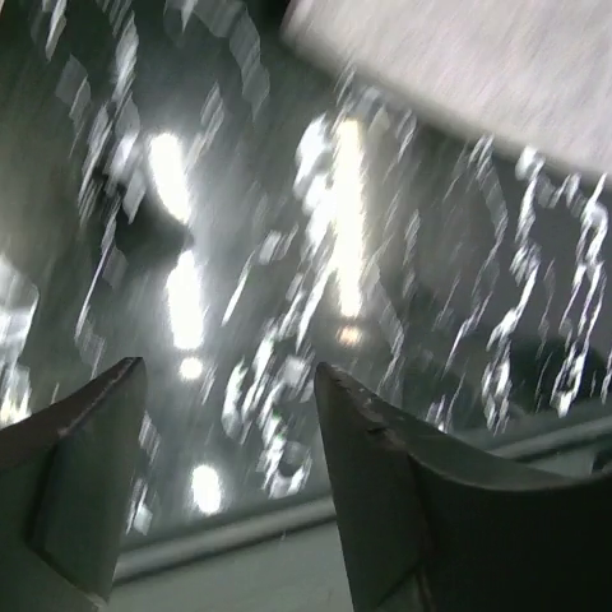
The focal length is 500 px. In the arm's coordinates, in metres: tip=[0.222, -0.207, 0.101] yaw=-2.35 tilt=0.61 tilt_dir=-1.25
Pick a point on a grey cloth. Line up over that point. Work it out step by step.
Grey cloth: pixel (542, 75)
Going straight down, the gripper lands at: (171, 289)
Gap right in the image ≈ 0.189 m
Gap up in the image ≈ 0.101 m
Image right, in the arm's axes = (cos(yaw), sin(yaw)) = (cos(-2.35), sin(-2.35)) = (-0.703, -0.711)
Image up, in the arm's axes = (-sin(yaw), cos(yaw)) = (0.711, -0.703)
Move = gap right × image right + gap up × image up = 0.189 × (-0.703, -0.711) + 0.101 × (0.711, -0.703) = (-0.061, -0.205) m
Target = tip + move = (0.222, -0.207) + (-0.061, -0.205) = (0.161, -0.412) m
Distance to move = √((-0.061)² + (-0.205)²) = 0.214 m
Lined up to begin with (within 0.02 m)? 0.214 ≥ 0.02, so no
